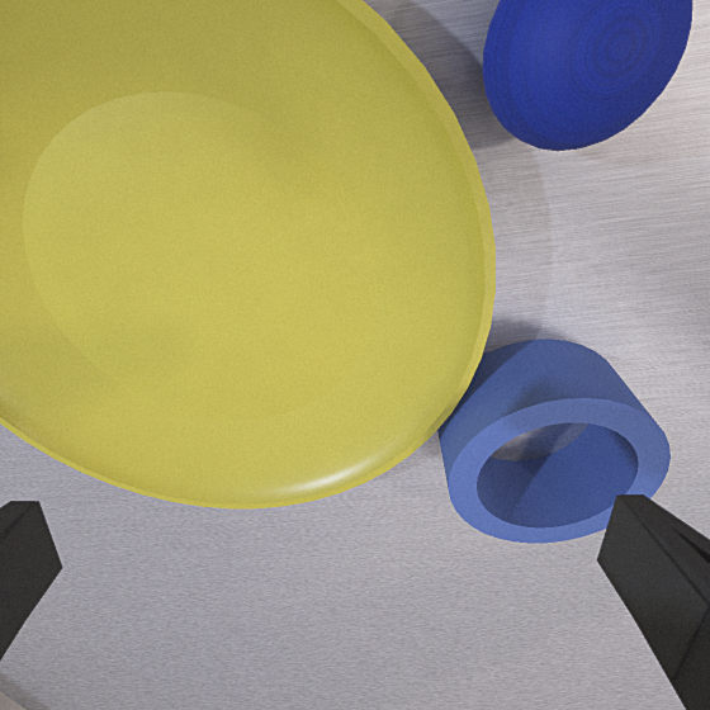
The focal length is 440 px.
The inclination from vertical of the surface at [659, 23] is 67 degrees.
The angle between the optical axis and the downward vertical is 34 degrees.
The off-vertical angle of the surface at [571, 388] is 0 degrees.
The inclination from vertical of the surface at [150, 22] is 65 degrees.
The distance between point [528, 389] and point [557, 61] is 5.0 in.
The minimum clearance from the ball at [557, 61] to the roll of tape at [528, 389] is 3.8 in.
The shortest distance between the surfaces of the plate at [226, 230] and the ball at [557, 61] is 0.4 in.
